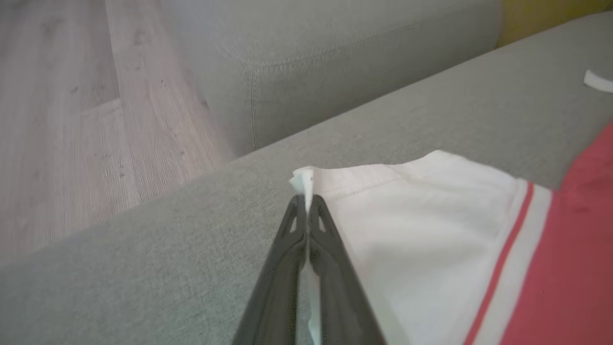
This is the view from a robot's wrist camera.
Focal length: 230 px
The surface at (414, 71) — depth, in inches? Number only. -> 14.8
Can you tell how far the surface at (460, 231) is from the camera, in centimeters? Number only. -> 12.8
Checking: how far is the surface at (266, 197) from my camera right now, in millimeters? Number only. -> 157
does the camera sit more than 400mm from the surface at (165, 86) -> Yes
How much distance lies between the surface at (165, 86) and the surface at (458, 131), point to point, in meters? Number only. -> 0.882
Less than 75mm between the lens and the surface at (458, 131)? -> No
